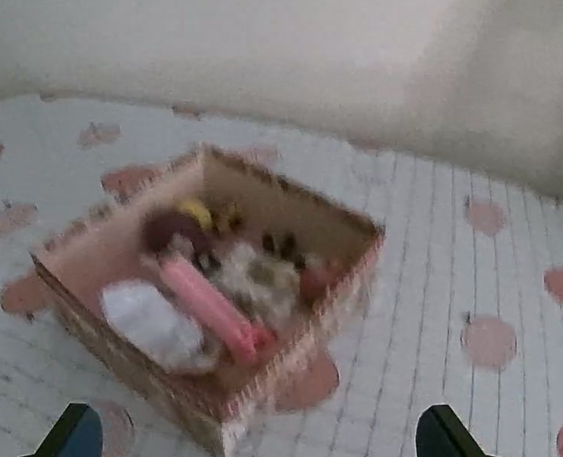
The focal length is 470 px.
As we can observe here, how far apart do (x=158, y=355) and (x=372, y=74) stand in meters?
0.536

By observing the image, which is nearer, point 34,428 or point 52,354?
point 34,428

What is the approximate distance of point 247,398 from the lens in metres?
0.291

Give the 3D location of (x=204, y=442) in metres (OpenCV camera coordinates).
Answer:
(-0.057, 0.160, 0.322)

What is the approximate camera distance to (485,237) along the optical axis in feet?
1.825

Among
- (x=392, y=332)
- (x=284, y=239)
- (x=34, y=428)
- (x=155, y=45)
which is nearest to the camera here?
(x=34, y=428)

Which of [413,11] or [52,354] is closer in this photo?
[52,354]

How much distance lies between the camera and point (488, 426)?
0.360 m

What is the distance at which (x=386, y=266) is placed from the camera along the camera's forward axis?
0.505 m

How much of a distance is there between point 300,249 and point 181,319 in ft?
0.588

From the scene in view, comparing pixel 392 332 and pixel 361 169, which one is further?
pixel 361 169

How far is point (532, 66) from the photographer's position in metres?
0.587

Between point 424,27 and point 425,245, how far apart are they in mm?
322

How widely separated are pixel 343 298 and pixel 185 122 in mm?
459

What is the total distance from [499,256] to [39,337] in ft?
1.713

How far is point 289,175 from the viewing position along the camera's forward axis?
0.620 m

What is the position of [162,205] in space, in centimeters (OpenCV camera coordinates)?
(-12.4, -2.6, 48.2)

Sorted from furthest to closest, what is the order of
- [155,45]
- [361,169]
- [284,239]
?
[155,45], [361,169], [284,239]

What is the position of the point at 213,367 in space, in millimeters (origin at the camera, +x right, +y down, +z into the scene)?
(-54, 110, 356)

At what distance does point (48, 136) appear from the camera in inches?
26.82

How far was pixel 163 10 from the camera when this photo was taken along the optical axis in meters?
0.701

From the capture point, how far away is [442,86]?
25.85 inches

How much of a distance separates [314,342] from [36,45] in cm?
81.6
